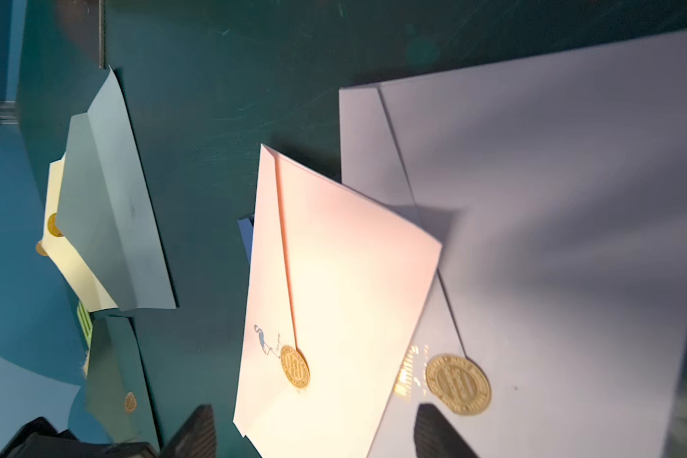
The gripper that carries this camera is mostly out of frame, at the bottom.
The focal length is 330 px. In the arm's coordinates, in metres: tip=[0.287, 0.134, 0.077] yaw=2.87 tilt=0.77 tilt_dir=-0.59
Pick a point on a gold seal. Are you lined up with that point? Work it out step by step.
Gold seal: pixel (457, 381)
Spot straight below the gripper: (421, 331)
Error right in the picture ≈ 0.018 m
Error up in the picture ≈ -0.015 m
Picture right, in the arm's axes = (cos(yaw), sin(yaw)) = (cos(2.87), sin(2.87)) = (-0.963, 0.268)
Picture up, in the arm's axes = (-sin(yaw), cos(yaw)) = (-0.268, -0.963)
Move = error right * picture right + error up * picture up = 0.018 * (-0.963, 0.268) + (-0.015) * (-0.268, -0.963) = (-0.013, 0.019) m
Goal = tip + move = (0.287, 0.134) + (-0.013, 0.019) = (0.274, 0.153) m
Length of the move = sqrt((-0.013)^2 + 0.019^2) = 0.023 m
Lined up (within 0.02 m)? 0.023 >= 0.02, so no
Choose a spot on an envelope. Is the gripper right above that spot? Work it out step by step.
Envelope: pixel (342, 259)
Spot straight below the gripper: (421, 331)
Error right in the picture ≈ -0.044 m
Error up in the picture ≈ 0.022 m
Picture right, in the arm's axes = (cos(yaw), sin(yaw)) = (cos(2.87), sin(2.87)) = (-0.963, 0.268)
Picture up, in the arm's axes = (-sin(yaw), cos(yaw)) = (-0.268, -0.963)
Move = error right * picture right + error up * picture up = -0.044 * (-0.963, 0.268) + 0.022 * (-0.268, -0.963) = (0.036, -0.033) m
Goal = tip + move = (0.287, 0.134) + (0.036, -0.033) = (0.323, 0.101) m
Length of the move = sqrt(0.036^2 + (-0.033)^2) = 0.049 m
Lined up (within 0.02 m)? 0.049 >= 0.02, so no
